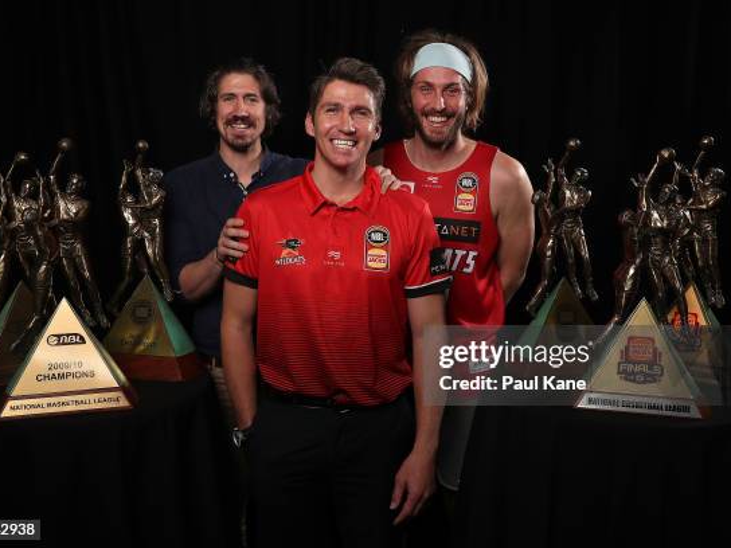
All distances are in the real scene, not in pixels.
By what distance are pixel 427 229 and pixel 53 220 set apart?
36.4 inches

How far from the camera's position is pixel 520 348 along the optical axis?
2177 mm

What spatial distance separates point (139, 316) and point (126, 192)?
1.05 feet

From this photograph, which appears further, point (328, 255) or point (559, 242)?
point (559, 242)

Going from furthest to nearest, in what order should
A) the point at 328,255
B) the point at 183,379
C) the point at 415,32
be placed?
the point at 415,32 > the point at 183,379 > the point at 328,255

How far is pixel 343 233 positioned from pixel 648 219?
0.76 m

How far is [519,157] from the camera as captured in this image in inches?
116

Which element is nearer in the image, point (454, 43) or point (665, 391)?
point (665, 391)

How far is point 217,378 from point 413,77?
97 centimetres

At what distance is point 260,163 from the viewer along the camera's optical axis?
2442 millimetres

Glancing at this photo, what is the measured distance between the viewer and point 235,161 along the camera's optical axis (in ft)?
7.96

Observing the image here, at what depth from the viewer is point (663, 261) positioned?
6.94 feet

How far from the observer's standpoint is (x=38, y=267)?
2.10 m

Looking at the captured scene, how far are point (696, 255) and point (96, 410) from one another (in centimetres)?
154

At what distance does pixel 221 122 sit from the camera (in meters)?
2.39

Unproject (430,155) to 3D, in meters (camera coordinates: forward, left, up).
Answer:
(2.37, -0.18, 0.32)

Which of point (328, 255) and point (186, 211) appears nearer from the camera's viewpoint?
point (328, 255)

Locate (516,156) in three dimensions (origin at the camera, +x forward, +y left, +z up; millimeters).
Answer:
(2949, -507, 395)

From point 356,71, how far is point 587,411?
894mm

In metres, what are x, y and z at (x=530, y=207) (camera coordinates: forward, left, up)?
(2.41, -0.45, 0.18)

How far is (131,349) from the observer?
7.20 feet

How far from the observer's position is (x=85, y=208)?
6.96 ft

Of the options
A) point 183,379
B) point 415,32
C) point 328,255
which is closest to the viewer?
point 328,255
